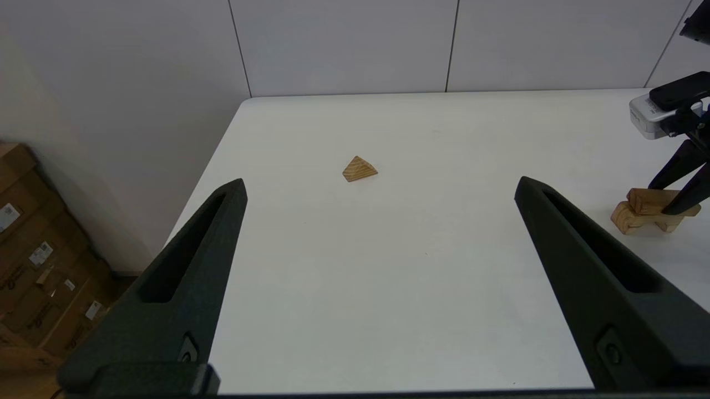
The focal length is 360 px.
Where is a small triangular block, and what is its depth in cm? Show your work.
Pixel: (358, 169)
Endpoints: (342, 172), (369, 164)
Size in pixels = √((369 − 342)² + (172 − 164)²) = 28 px
Real size ≈ 4.2 cm
Distance from the camera = focal length × real size / size in pixels = 360 × 4.2 / 28 = 54.0 cm
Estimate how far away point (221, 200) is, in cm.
10.0
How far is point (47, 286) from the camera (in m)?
0.952
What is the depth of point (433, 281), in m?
0.384
